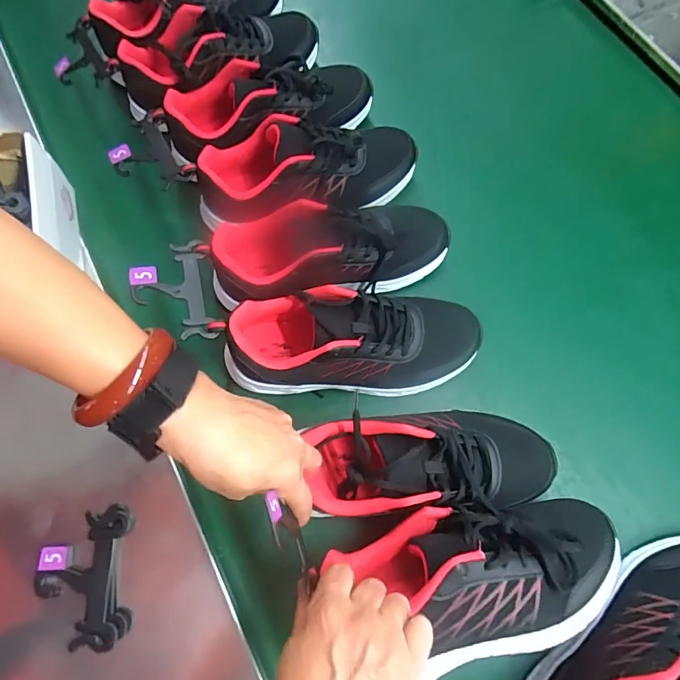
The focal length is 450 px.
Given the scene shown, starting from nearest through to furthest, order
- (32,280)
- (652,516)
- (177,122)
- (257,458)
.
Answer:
(32,280) → (257,458) → (652,516) → (177,122)

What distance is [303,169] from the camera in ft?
1.568

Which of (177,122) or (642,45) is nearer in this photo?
(177,122)

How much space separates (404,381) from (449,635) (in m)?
0.213

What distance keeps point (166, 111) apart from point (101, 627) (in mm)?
491

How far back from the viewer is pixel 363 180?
0.519 m

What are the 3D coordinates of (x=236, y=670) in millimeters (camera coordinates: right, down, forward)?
(-107, 342, 465)

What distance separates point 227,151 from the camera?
49.9 centimetres

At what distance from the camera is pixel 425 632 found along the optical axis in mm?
280

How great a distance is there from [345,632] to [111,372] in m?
0.205

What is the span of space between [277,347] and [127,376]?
0.219m

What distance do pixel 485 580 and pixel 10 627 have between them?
1.355ft

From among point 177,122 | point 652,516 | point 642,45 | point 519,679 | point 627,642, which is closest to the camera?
point 627,642

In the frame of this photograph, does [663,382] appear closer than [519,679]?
No

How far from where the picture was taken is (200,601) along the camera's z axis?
0.511 metres

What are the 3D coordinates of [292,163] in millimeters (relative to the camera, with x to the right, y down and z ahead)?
(-49, -184, 471)

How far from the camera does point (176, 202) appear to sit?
540mm

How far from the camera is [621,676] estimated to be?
326 millimetres

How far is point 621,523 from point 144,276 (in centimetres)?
51.0

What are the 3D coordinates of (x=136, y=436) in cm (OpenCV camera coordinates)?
(-11.7, 5.6, 26.0)

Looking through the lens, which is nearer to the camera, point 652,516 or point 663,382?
point 652,516

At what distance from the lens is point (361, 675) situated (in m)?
0.256

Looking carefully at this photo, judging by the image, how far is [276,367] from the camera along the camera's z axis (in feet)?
1.354
